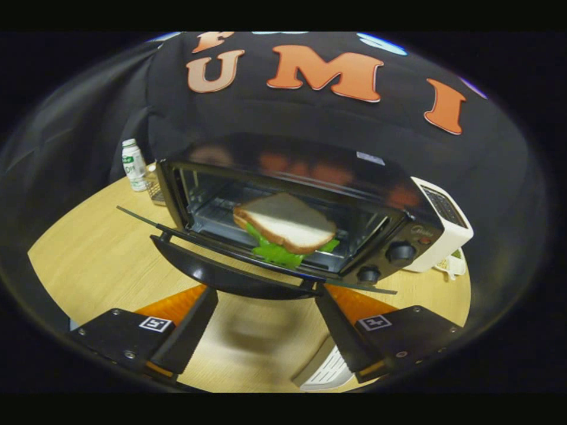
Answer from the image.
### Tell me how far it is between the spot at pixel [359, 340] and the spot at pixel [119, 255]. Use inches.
17.0

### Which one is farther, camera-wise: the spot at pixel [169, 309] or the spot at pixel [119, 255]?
spot at pixel [119, 255]

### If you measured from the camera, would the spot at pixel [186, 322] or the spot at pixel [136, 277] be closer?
spot at pixel [186, 322]

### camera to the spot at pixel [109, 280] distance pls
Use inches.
9.3

